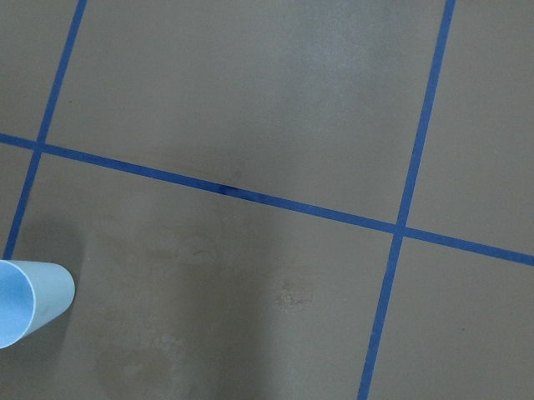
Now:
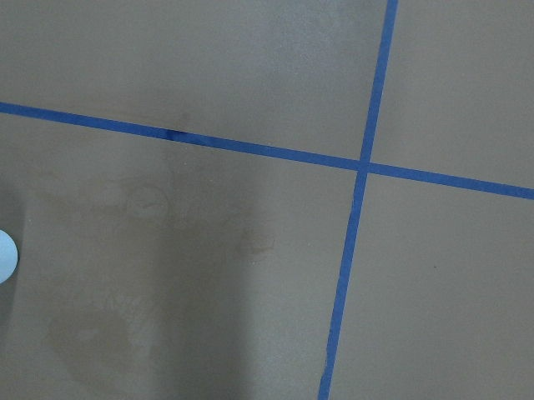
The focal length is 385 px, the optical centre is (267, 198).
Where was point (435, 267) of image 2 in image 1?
[463, 329]
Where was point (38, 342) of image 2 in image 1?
[86, 374]
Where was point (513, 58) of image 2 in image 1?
out of view
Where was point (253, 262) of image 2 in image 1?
[291, 313]
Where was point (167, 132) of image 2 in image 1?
[220, 187]
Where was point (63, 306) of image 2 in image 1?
[112, 341]
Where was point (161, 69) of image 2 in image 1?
[219, 130]
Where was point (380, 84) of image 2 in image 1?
[418, 155]
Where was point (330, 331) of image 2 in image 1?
[361, 384]
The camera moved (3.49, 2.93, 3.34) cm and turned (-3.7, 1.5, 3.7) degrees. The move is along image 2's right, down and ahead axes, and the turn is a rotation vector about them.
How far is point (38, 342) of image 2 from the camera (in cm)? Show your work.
In image 1: (86, 374)
Lens distortion: small
With the camera's turn undone = (86, 374) rotated by (3.7, -1.5, -3.7) degrees = (90, 358)
Disparity in x = 90 - 38 = 52 px
Pixels from centre = 90 - 267 = -177 px
Depth = (focal length × move right - pixels from centre × move ahead) / disparity = (385 × 3.49 - (-177) × 3.34) / 52 = (1343.65 - (-591.18)) / 52 = 1934.83 / 52 = 37.2 cm
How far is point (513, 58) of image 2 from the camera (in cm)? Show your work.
In image 1: out of view, so can't triangulate
Estimated depth ≈ 36.8 cm
